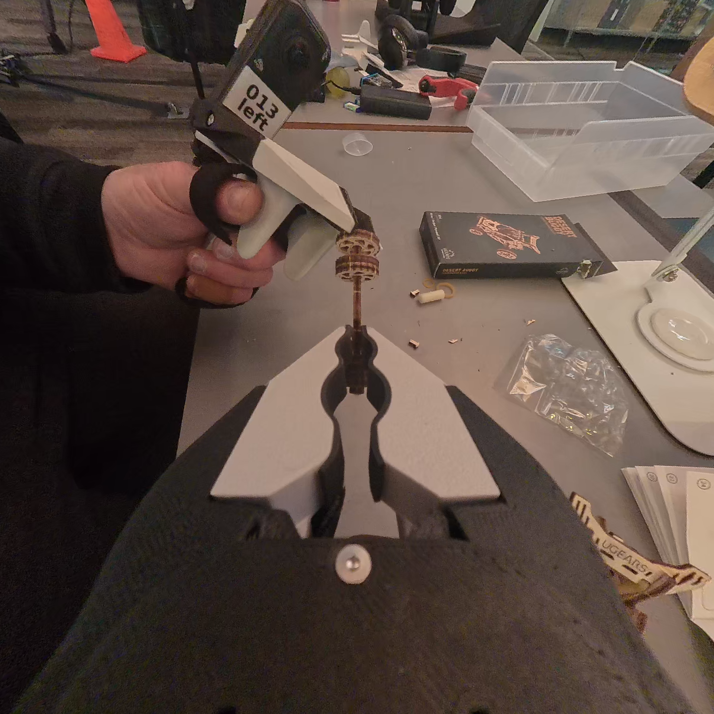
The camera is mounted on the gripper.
Camera-to-point [77, 492] range in cm?
Answer: ~24.0 centimetres.
I need to know which of point [517, 21] and point [155, 268] is farther from the camera.
Answer: Point [517, 21].
I'd like the distance from the camera to point [16, 474]. (Unit: cm)
Answer: ~21.4 centimetres.
